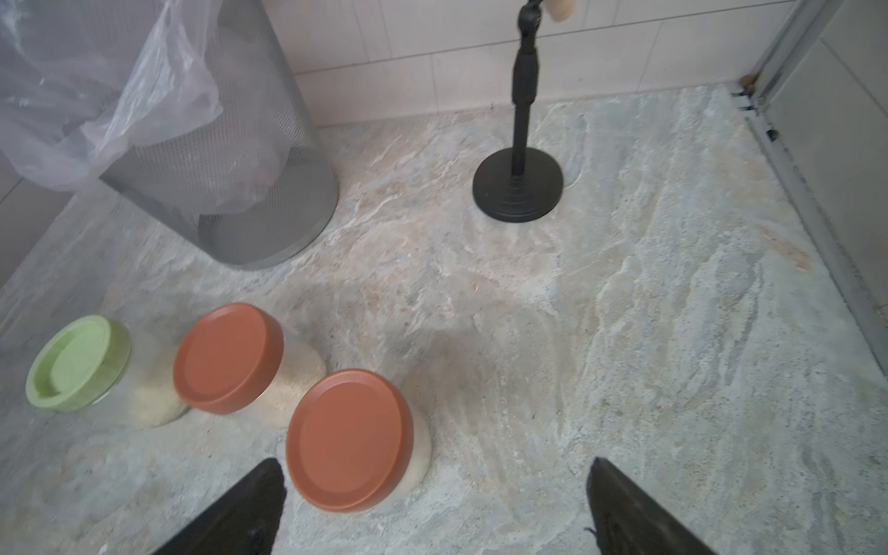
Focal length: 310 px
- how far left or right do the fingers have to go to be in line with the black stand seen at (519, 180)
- 10.9 cm right
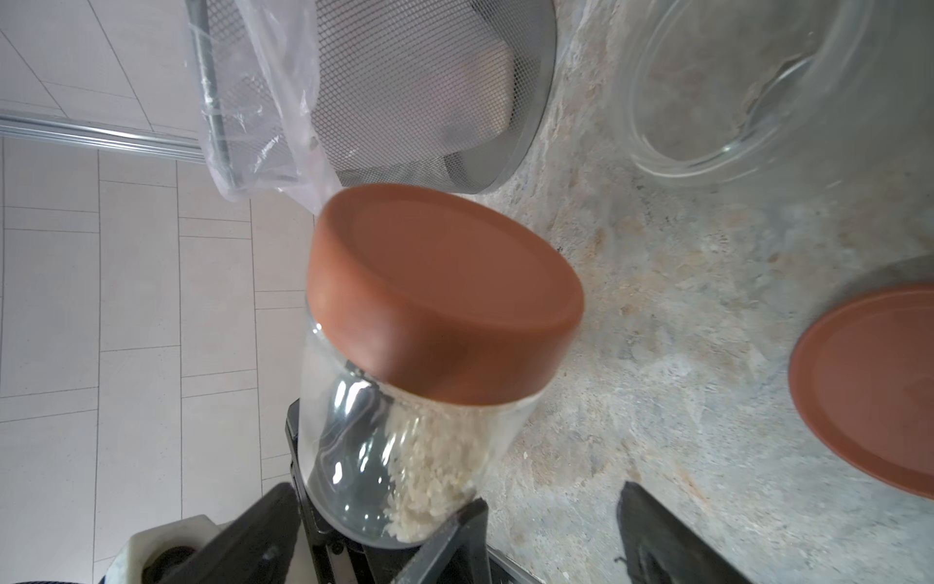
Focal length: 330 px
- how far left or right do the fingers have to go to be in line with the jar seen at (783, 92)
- 17.7 cm right
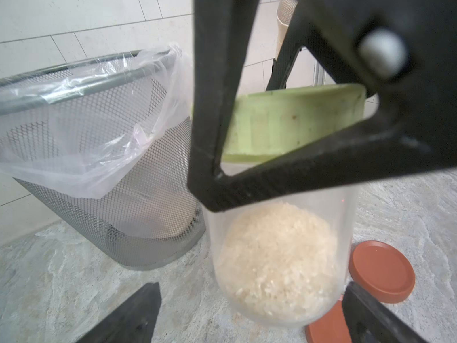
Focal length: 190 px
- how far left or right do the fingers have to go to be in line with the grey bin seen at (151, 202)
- 15.8 cm left
